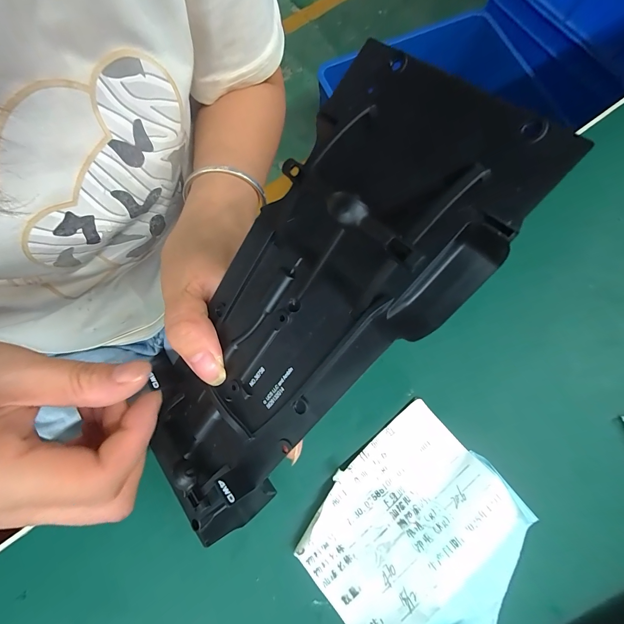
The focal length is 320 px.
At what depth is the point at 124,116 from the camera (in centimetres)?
17.3

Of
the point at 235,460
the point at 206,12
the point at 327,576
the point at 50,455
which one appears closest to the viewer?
the point at 50,455

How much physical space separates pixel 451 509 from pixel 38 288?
0.31 metres

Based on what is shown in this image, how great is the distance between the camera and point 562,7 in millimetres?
743

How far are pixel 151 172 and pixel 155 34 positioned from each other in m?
0.07

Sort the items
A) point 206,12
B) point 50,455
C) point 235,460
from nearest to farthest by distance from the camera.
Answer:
point 50,455 < point 235,460 < point 206,12

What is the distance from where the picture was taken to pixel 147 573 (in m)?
0.15

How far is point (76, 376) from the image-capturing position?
0.379 ft

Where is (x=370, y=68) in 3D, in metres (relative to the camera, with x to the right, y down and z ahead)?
(0.018, -0.077, 0.101)

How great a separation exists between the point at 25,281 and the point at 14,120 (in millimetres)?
115

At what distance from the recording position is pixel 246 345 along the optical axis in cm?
12.5

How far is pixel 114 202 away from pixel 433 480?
0.798ft

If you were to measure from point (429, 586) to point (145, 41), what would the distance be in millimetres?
302

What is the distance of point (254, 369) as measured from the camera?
0.12m

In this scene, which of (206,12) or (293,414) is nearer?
(293,414)

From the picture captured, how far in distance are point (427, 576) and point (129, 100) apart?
0.29m

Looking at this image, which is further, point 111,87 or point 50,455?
point 111,87

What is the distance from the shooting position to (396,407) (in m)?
0.17

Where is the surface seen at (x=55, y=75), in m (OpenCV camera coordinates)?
(-0.130, -0.120, 0.151)

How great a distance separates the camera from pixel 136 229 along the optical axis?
22.6 centimetres

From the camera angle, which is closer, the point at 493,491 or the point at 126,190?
the point at 493,491

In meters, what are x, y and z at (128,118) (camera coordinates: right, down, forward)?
(-0.106, -0.112, 0.175)

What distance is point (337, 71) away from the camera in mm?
756
